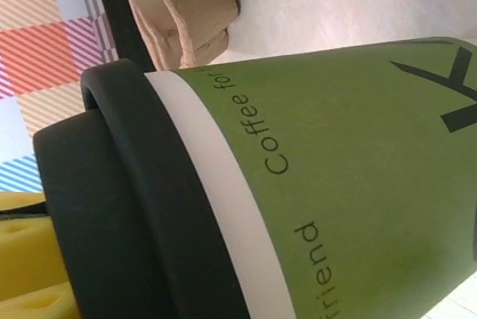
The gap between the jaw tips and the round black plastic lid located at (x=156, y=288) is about 4cm.
